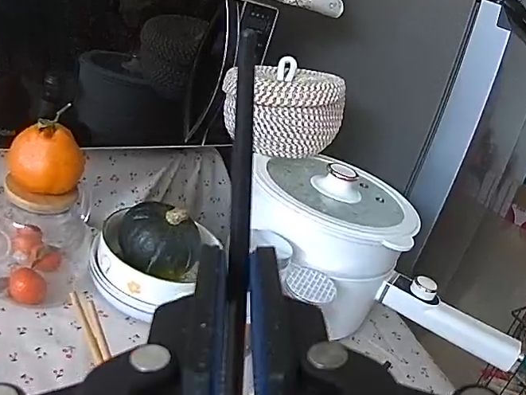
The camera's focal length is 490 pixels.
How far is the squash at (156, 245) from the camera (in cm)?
57.3
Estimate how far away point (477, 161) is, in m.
0.81
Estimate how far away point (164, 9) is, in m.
0.62
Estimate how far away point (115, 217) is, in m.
0.57
